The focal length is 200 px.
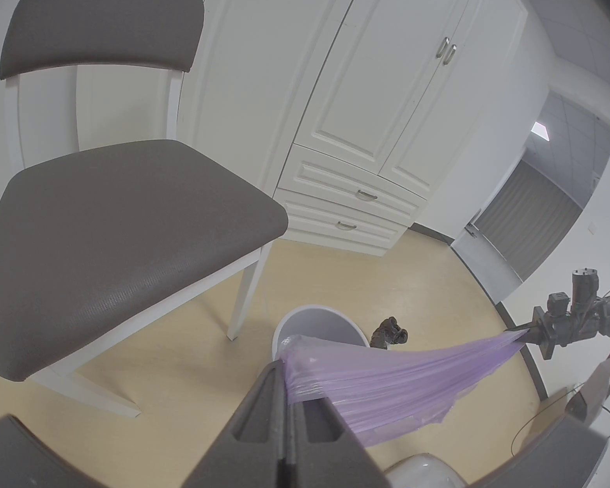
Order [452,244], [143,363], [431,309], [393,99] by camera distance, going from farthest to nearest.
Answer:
[452,244]
[431,309]
[393,99]
[143,363]

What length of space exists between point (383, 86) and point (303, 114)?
12.26 inches

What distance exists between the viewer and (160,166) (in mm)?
265

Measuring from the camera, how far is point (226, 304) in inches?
23.82

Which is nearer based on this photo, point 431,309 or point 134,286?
point 134,286

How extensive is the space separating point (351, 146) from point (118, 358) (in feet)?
3.33

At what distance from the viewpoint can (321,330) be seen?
484mm

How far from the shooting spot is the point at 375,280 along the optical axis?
3.438ft

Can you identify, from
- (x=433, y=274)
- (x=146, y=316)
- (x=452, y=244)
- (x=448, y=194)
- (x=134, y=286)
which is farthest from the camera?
(x=452, y=244)

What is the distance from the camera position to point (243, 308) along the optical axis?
0.43 metres

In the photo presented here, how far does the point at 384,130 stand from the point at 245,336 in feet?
2.91

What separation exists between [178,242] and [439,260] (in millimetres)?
2102

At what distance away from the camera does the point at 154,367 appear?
0.37 meters

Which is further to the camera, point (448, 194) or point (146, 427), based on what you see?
point (448, 194)

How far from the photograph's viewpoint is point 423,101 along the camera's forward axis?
2.139 ft

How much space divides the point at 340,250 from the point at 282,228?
0.88 m

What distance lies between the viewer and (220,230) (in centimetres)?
21.2

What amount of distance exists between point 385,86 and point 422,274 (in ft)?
3.96

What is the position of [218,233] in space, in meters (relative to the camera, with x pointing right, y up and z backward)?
(-0.093, 0.012, -0.207)

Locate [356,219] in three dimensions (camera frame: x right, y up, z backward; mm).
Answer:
(253, 124, -993)

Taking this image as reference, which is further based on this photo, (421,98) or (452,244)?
(452,244)

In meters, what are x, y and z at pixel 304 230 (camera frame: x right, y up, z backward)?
(-0.003, 0.066, -0.978)

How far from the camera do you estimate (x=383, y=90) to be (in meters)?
0.61
